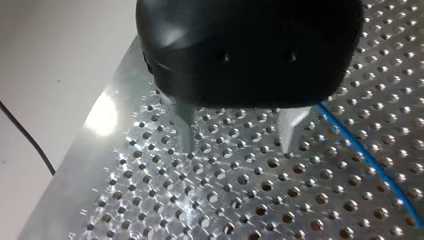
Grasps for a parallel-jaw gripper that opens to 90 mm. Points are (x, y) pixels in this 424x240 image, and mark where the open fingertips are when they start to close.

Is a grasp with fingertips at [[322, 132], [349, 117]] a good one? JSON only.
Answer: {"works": true}

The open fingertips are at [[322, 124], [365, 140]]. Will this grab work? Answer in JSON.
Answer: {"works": false, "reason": "slips"}

